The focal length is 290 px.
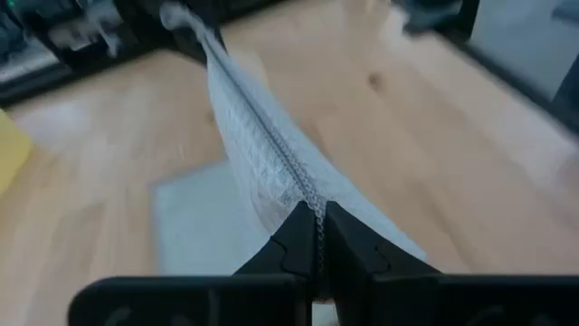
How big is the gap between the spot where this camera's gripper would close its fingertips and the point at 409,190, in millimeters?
123

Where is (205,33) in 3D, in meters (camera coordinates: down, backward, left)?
(-0.088, -0.196, 0.058)

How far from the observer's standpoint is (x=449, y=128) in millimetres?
234

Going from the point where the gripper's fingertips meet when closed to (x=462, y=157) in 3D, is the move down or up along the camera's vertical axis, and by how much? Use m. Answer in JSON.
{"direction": "up", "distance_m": 0.025}

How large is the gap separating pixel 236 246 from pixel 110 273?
0.105m

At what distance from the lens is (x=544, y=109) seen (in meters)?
0.223

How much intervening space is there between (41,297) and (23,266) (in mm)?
47

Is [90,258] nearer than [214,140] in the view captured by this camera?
Yes

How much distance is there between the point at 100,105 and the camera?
0.399m

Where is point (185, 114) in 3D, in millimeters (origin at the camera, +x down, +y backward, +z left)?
(-58, -336, 122)

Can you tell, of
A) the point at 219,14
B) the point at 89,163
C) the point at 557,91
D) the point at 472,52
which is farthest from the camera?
the point at 219,14

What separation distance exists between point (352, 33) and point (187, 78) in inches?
8.65

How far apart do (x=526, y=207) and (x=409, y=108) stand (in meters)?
0.117

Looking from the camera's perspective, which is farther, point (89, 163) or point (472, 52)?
point (89, 163)

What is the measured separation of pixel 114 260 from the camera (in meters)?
0.233

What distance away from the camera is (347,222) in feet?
0.281

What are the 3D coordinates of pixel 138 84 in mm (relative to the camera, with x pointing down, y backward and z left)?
(-113, -409, 215)

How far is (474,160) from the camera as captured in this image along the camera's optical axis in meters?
0.211

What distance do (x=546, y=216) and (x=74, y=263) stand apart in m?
0.346

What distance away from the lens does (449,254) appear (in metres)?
0.176

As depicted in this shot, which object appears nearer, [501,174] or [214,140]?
[501,174]

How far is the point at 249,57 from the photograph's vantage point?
0.381 metres

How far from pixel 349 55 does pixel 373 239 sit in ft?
0.970

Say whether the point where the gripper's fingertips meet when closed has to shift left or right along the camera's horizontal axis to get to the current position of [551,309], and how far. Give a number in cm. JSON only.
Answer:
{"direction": "right", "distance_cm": 2.2}

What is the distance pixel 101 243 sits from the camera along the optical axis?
248 millimetres

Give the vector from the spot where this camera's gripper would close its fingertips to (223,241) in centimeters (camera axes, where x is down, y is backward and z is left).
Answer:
(3.8, -11.0, 6.1)

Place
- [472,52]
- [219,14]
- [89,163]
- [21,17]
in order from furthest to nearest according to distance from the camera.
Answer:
[219,14] > [89,163] > [472,52] > [21,17]
